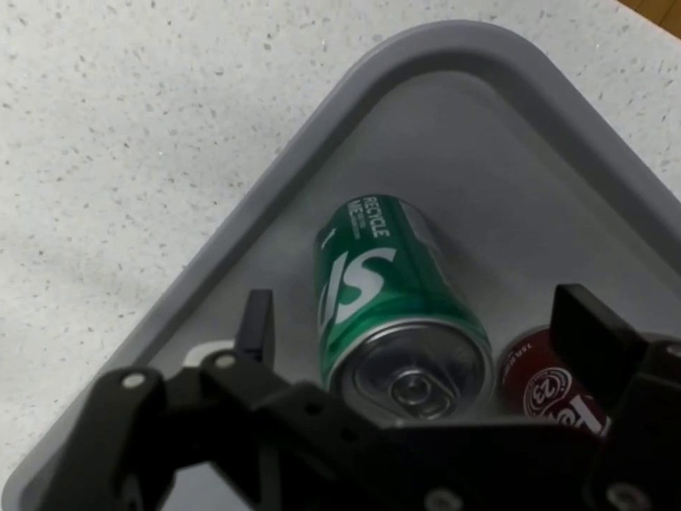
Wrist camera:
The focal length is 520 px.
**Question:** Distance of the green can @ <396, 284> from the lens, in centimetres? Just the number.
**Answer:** 17.0

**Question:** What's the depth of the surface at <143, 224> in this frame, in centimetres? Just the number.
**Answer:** 25.1

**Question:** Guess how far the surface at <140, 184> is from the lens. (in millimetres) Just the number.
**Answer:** 242

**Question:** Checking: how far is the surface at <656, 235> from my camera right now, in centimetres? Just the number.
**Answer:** 25.8

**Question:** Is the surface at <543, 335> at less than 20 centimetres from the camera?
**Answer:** No

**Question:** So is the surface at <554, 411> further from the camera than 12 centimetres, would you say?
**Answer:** Yes

